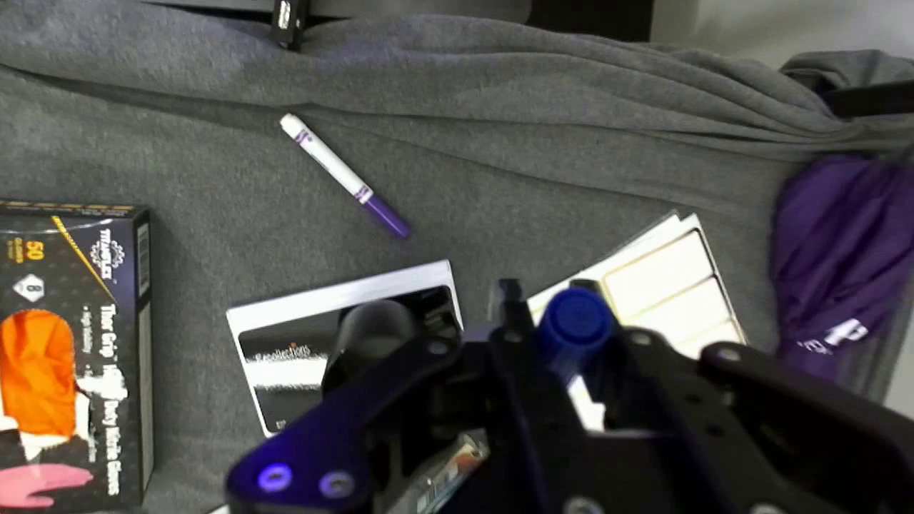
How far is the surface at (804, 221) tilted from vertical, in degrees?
51
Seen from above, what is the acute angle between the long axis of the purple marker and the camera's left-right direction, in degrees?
46
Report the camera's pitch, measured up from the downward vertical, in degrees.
13
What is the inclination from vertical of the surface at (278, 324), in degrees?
81
